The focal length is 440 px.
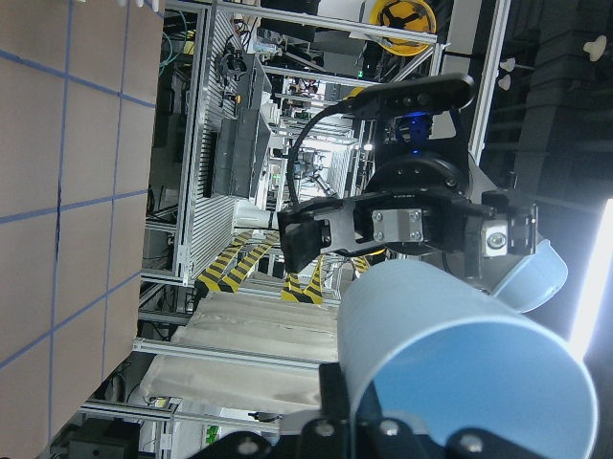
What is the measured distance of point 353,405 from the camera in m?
0.125

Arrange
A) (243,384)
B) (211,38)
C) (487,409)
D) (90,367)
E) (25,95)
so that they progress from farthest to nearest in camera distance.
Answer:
(243,384)
(211,38)
(90,367)
(25,95)
(487,409)

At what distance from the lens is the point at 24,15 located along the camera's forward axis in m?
0.652

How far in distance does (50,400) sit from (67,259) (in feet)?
0.946

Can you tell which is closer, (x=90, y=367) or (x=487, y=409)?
(x=487, y=409)

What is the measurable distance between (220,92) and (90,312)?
1332 mm

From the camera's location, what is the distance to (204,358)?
4.394 feet

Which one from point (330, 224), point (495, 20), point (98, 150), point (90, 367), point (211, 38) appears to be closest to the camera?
point (330, 224)

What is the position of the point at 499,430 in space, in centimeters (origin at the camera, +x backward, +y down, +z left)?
(-17.8, 8.0, -7.6)

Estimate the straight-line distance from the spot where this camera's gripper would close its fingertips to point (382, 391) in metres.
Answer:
0.038

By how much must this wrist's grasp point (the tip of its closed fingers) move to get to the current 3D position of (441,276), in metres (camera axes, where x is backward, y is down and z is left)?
(-0.006, -0.040, -0.037)

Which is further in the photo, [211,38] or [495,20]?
[211,38]

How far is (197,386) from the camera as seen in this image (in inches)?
88.52

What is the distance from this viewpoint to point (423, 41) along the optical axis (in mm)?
1765

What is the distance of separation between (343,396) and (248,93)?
2.297 m

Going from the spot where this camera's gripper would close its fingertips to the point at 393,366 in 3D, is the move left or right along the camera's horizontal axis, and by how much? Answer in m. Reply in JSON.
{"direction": "right", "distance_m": 0.024}

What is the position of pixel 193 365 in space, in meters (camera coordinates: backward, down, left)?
(-2.346, 0.711, 0.608)

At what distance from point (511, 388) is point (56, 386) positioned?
0.989 m

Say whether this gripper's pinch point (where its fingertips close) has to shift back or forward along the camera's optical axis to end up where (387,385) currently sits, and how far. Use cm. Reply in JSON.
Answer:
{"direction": "forward", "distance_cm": 3.3}

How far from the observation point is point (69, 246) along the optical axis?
0.889m

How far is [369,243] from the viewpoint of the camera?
28.6 centimetres

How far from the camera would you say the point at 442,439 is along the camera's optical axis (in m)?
0.184

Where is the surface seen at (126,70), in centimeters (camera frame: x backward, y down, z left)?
(-103.3, -37.6, 42.4)

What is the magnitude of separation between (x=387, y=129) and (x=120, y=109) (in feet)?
2.912

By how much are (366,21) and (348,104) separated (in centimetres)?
180.6

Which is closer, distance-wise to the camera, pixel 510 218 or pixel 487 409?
pixel 487 409

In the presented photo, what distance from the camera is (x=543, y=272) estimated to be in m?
0.414
